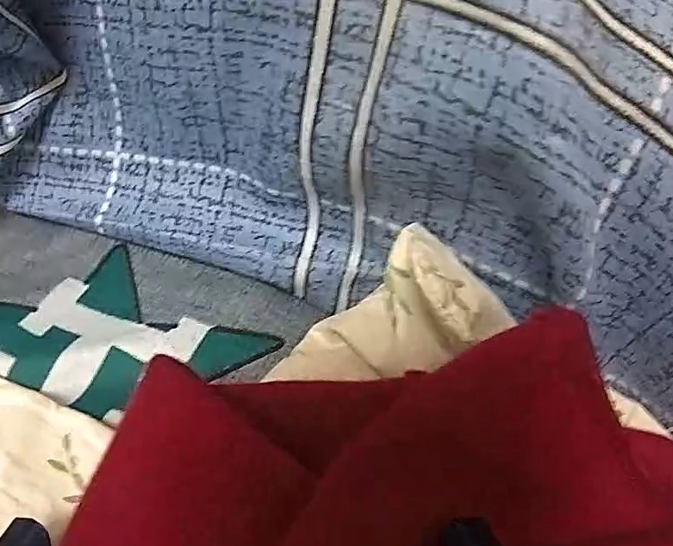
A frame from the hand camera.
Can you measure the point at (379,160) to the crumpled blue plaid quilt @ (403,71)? The distance is about 24 mm.
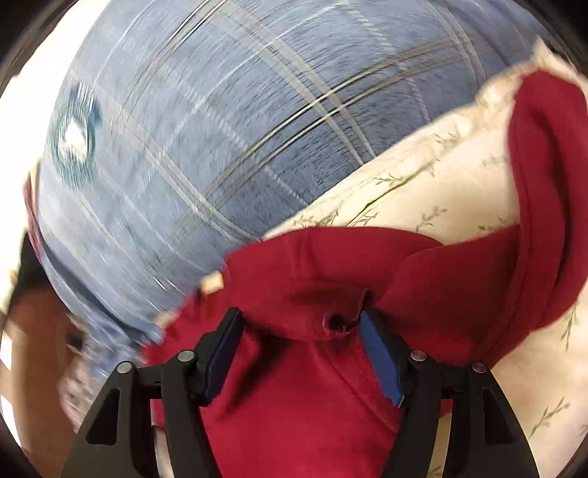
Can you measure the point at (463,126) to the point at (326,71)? The distance is about 123 mm.
